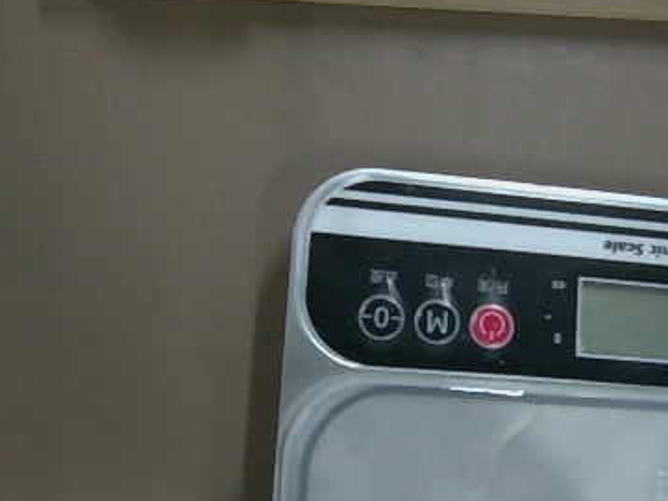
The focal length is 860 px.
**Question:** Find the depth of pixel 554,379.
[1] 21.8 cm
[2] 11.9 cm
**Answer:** 1

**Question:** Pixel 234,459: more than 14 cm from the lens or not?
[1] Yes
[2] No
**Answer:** 1

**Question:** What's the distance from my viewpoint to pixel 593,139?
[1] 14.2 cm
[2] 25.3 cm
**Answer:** 2

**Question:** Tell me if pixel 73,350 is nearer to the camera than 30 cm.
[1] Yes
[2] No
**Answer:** 1

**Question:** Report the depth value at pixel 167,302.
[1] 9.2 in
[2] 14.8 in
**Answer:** 1

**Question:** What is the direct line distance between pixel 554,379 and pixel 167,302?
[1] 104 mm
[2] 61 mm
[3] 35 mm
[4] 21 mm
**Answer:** 1

